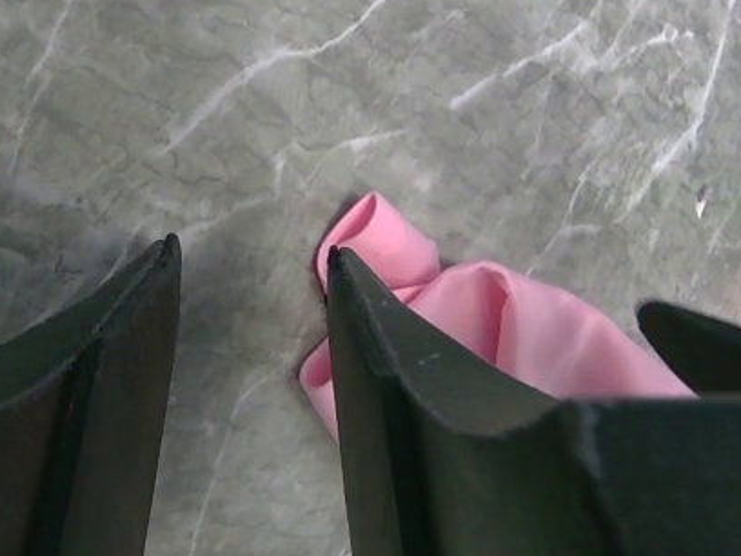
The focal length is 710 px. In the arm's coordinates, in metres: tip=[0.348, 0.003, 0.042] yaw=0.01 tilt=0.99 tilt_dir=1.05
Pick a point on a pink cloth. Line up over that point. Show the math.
Pink cloth: pixel (527, 326)
Spot straight below the gripper: (180, 240)
Error right in the image: about 0.131 m
Error up in the image: about -0.040 m
Image right, in the arm's axes = (cos(yaw), sin(yaw)) = (cos(0.01), sin(0.01)) = (1.000, 0.010)
Image up, in the arm's axes = (-sin(yaw), cos(yaw)) = (-0.010, 1.000)
Move = error right * image right + error up * image up = 0.131 * (1.000, 0.010) + (-0.040) * (-0.010, 1.000) = (0.131, -0.039) m
Target = tip + move = (0.348, 0.003) + (0.131, -0.039) = (0.479, -0.036) m
Distance to move = sqrt(0.131^2 + (-0.039)^2) = 0.137 m
Lined up before moving (within 0.02 m)? 0.137 >= 0.02, so no
